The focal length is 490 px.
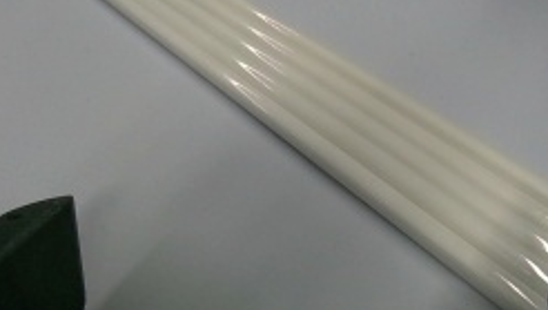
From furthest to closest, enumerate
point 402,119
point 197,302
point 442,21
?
point 442,21 > point 402,119 > point 197,302

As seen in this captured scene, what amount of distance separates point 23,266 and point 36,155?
57 millimetres

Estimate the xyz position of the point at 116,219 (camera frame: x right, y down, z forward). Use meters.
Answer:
(-0.036, 0.015, 0.111)

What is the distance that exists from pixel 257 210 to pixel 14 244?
0.057m

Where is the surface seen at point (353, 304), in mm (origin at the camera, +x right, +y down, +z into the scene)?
(17, 33, 104)

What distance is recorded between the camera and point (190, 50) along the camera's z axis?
135 mm

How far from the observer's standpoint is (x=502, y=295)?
10.3 centimetres

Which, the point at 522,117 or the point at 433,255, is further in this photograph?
the point at 522,117

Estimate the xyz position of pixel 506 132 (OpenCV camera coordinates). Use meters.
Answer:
(0.062, -0.006, 0.130)

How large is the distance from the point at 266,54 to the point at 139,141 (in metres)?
0.042

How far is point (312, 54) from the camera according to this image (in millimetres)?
135

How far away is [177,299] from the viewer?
0.102m

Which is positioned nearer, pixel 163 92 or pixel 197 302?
pixel 197 302

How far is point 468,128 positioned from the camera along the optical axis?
5.12 inches

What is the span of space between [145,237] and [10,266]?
0.044 metres

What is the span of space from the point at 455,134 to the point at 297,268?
53 mm

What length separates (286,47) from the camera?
13.6 cm

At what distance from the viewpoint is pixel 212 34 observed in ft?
0.451

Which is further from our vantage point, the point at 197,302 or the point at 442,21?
the point at 442,21

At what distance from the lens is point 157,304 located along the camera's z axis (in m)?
0.101

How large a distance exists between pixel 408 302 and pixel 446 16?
92mm

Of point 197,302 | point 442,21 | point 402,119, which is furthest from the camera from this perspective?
point 442,21

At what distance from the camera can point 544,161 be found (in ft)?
0.412
